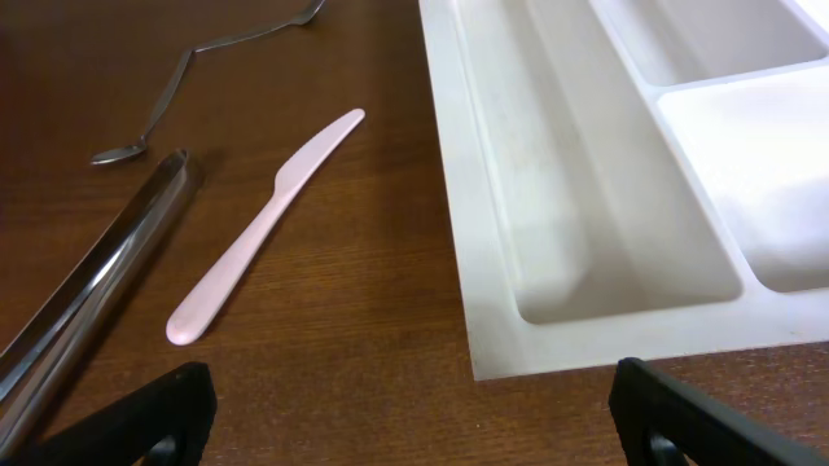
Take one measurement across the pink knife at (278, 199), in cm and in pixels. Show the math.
True span: about 16.5 cm
Edges: (172, 342), (341, 116)
Apparent span = sqrt((341 - 172)^2 + (342 - 116)^2) = 282 px
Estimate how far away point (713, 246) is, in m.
0.15
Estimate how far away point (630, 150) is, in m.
0.20
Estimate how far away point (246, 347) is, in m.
0.21
